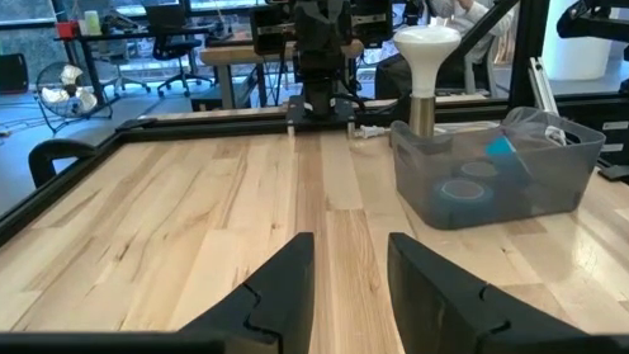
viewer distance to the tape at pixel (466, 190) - 16.1 inches
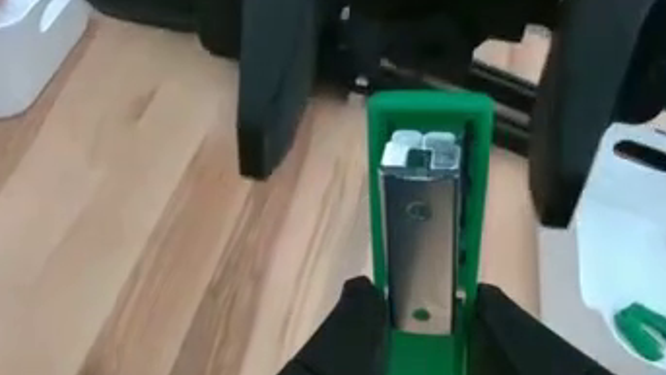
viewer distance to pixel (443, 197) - 3.2 inches
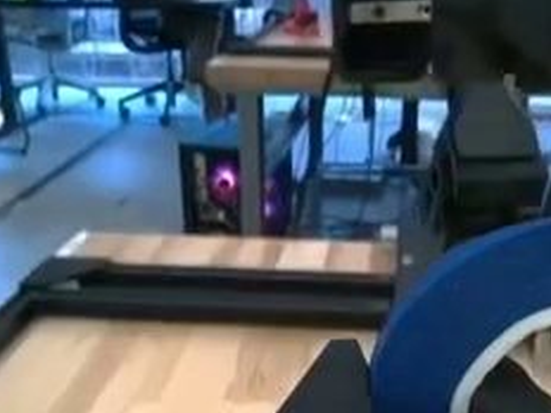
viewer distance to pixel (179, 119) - 183.4 inches
